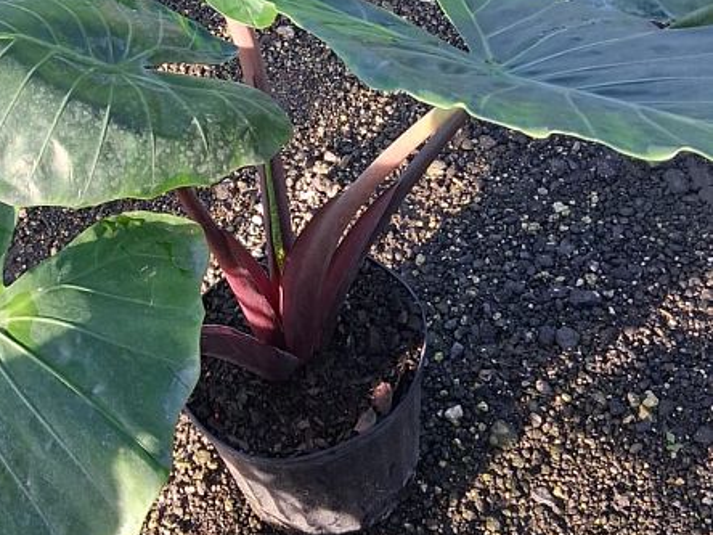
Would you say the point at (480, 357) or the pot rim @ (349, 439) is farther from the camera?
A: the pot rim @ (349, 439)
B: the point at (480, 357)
B: the point at (480, 357)

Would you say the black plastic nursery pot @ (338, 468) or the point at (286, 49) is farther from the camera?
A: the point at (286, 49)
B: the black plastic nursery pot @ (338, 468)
A: the point at (286, 49)

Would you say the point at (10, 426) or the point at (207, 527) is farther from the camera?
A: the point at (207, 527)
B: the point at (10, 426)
A: the point at (207, 527)

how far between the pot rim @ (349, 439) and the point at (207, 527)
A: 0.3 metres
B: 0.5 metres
A: 0.3 metres

